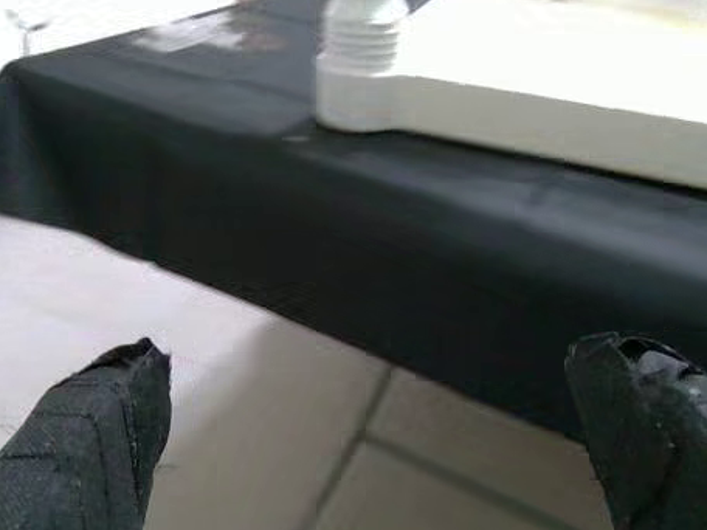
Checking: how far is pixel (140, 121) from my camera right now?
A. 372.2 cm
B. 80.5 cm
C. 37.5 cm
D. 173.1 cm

C. 37.5 cm

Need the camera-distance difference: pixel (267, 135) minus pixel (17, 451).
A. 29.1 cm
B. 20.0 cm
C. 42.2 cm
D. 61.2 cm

A. 29.1 cm

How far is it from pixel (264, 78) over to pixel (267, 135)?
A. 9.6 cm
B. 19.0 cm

A. 9.6 cm

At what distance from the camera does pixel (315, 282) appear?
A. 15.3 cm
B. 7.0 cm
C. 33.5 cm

C. 33.5 cm

